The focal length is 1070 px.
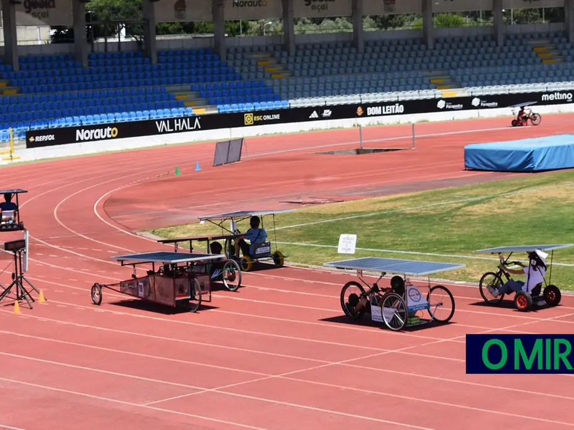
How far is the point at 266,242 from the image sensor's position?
29.6 metres

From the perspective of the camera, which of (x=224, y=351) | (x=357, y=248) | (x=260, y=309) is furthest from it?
(x=357, y=248)

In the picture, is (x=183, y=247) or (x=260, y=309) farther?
(x=183, y=247)

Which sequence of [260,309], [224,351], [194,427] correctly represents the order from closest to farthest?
[194,427]
[224,351]
[260,309]

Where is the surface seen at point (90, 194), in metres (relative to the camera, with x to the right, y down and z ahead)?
(-8.66, -0.91, 47.34)

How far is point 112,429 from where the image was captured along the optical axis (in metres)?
15.9

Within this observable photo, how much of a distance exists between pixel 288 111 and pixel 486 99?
1546 centimetres

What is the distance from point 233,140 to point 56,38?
27.9 metres

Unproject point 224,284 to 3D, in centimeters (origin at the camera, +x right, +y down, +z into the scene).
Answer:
(-158, 176, 2694)

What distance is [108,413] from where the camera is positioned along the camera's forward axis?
16.7m

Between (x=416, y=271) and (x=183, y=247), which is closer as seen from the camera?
(x=416, y=271)

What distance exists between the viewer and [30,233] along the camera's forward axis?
1489 inches

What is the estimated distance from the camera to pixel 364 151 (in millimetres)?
58750

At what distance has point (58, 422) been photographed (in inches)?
644

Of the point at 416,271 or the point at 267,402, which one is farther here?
the point at 416,271

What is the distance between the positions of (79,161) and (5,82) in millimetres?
13110

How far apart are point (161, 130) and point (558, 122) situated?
2643cm

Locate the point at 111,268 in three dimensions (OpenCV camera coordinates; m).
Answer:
(-5.02, 1.52, 30.68)

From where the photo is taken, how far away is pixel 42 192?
157ft

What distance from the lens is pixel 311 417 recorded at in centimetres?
1600

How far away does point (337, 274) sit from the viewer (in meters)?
28.7

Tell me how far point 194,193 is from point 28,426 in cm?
2966

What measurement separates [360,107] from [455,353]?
56758 mm
